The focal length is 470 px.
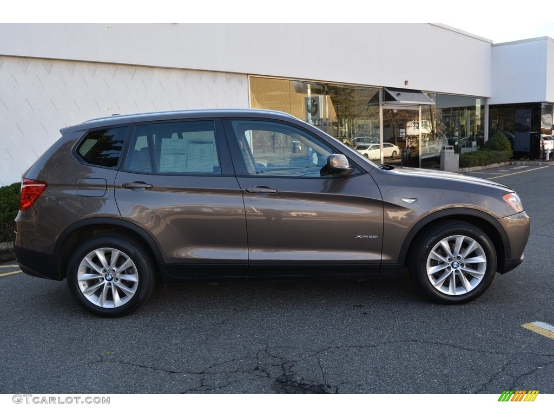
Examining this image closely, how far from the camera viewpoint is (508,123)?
22.4 m

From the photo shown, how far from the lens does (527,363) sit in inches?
127

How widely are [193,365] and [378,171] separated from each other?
2.28 metres

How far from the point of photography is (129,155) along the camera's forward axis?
4238 millimetres

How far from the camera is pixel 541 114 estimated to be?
21250 millimetres

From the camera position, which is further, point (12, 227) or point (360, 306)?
point (12, 227)

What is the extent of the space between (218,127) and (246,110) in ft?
1.05

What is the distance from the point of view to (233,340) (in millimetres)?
3744

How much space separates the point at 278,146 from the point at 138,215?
4.57ft

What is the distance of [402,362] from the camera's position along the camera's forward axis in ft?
10.8

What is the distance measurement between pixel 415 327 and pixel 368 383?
1.02m

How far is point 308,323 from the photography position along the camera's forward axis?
13.2ft

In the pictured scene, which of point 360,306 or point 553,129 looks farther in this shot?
point 553,129

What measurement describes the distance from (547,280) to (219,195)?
11.7 feet

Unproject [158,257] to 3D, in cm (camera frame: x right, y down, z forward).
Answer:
(-106, 44, 416)

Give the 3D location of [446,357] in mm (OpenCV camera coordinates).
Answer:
(1213, 1074, 3342)

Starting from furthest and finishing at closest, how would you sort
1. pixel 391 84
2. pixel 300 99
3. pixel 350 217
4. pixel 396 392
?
pixel 391 84
pixel 300 99
pixel 350 217
pixel 396 392

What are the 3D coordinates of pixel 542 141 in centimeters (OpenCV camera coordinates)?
(1222, -308, 2144)

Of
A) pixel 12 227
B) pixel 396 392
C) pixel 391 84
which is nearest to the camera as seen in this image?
pixel 396 392

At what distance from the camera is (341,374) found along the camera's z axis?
3166mm

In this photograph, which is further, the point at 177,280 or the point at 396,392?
the point at 177,280

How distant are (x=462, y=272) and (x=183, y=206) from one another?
259cm

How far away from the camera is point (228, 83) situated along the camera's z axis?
36.5ft
